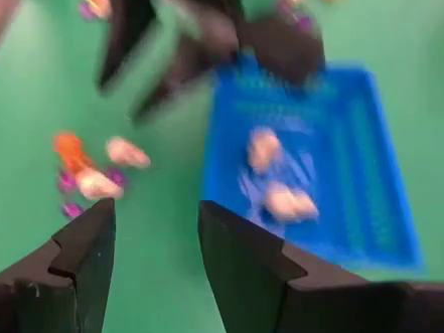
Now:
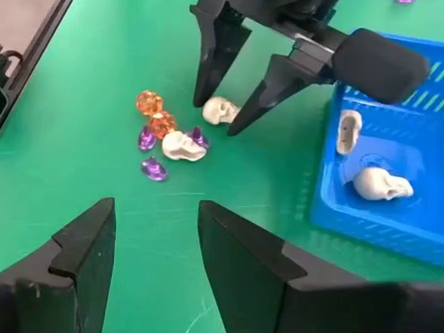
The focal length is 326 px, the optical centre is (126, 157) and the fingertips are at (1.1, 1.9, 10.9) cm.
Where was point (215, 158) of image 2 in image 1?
[130, 195]
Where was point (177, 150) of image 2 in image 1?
[95, 191]
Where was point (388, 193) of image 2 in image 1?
[296, 214]
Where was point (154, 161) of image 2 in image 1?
[74, 203]
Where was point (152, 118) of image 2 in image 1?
[70, 160]
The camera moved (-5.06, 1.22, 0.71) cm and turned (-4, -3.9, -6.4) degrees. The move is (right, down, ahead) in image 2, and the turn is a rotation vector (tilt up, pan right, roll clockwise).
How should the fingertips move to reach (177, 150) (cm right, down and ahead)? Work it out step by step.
Match in image 1: (95, 191)
Lens distortion: small
With the camera's turn undone = (95, 191) rotated by (4, 3.9, 6.4) degrees = (115, 166)
Disparity in x = 115 - 177 = -62 px
Pixels from centre = 115 - 126 = -11 px
Depth = (focal length * move right - pixels from centre * move ahead) / disparity = (326 * (-5.06) - (-11) * 0.71) / (-62) = (-1649.56 - (-7.81)) / (-62) = -1641.75 / (-62) = 26.5 cm
Right of the camera = (x - centre x) * depth / focal length = (177 - 126) * 26.5 / 326 = 4.1 cm
Down from the camera = (y - centre y) * depth / focal length = (150 - 157) * 26.5 / 326 = -0.6 cm
From the fingertips = (right, down, depth) - fingertips = (4.1, -0.6, 26.5) - (1.1, 1.9, 10.9) = (3.0, -2.5, 15.6) cm
Between the fingers? no
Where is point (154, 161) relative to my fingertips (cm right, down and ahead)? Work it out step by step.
Match in image 1: (74, 203)
Lens distortion: small
With the camera's turn undone = (74, 203) rotated by (4, 3.9, 6.4) degrees = (93, 175)
Disparity in x = 93 - 154 = -61 px
Pixels from centre = 93 - 126 = -33 px
Depth = (focal length * move right - pixels from centre * move ahead) / disparity = (326 * (-5.06) - (-33) * 0.71) / (-61) = (-1649.56 - (-23.43)) / (-61) = -1626.13 / (-61) = 26.7 cm
Right of the camera = (x - centre x) * depth / focal length = (154 - 126) * 26.7 / 326 = 2.3 cm
Down from the camera = (y - centre y) * depth / focal length = (161 - 157) * 26.7 / 326 = 0.3 cm
From the fingertips = (right, down, depth) - fingertips = (2.3, 0.3, 26.7) - (1.1, 1.9, 10.9) = (1.2, -1.6, 15.8) cm
Between the fingers? no
